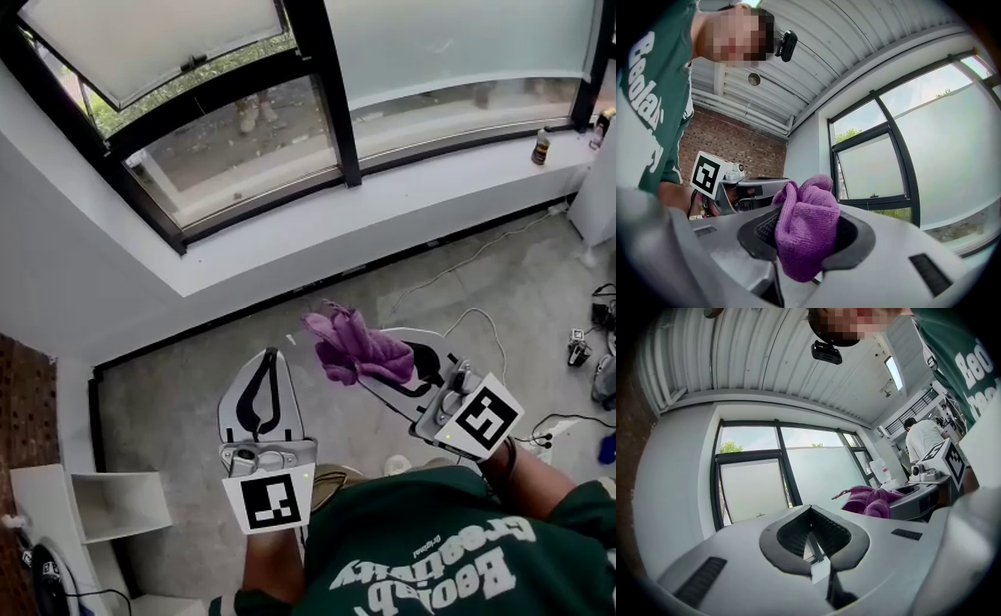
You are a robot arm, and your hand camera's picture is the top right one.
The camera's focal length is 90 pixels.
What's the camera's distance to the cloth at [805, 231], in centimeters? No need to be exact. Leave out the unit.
7

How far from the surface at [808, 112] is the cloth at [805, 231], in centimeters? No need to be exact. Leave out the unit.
181

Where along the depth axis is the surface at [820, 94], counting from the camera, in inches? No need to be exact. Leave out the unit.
56

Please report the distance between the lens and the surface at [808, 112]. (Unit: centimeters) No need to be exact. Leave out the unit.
164

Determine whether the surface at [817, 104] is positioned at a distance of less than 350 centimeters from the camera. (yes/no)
yes

